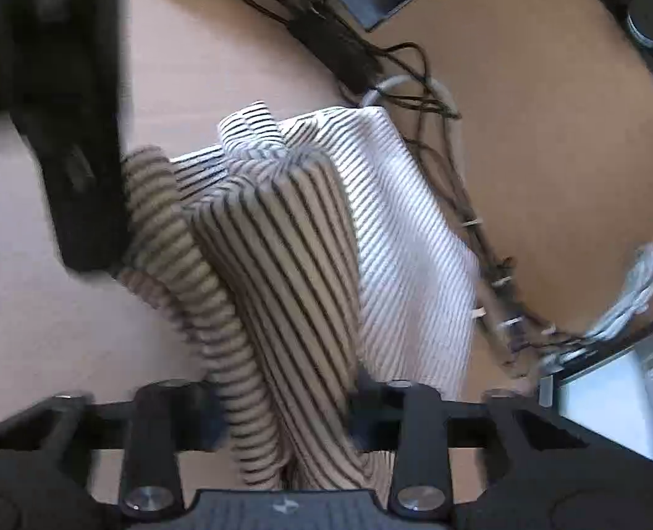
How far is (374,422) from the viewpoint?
10.5 centimetres

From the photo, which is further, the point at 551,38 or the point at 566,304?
the point at 566,304

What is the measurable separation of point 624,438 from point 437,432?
0.369 m

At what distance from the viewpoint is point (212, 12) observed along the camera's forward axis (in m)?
0.355

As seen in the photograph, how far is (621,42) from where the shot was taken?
1.272 ft

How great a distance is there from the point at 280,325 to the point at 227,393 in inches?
0.86

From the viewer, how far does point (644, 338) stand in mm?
413

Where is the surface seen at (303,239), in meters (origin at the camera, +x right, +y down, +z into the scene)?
(-0.005, -0.006, 0.104)

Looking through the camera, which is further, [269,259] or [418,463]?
[269,259]

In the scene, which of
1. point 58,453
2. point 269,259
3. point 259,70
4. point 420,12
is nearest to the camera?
point 58,453

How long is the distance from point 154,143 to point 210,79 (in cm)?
9.9

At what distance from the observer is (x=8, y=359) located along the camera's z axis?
122 millimetres

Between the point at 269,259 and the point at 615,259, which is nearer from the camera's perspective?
the point at 269,259

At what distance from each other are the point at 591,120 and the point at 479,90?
0.134 m

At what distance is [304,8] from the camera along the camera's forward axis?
0.468m

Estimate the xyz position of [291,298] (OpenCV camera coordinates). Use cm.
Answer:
(-0.8, 0.8, 10.4)

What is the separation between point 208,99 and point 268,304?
225 mm

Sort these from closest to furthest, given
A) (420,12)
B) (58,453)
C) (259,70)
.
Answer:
(58,453) → (259,70) → (420,12)

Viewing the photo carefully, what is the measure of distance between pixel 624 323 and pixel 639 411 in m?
0.158

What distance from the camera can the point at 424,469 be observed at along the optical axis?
6.6 cm

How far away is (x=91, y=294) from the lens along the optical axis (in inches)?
6.25

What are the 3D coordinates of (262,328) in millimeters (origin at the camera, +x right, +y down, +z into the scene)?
(-15, 15, 107)

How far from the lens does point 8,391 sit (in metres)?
0.116
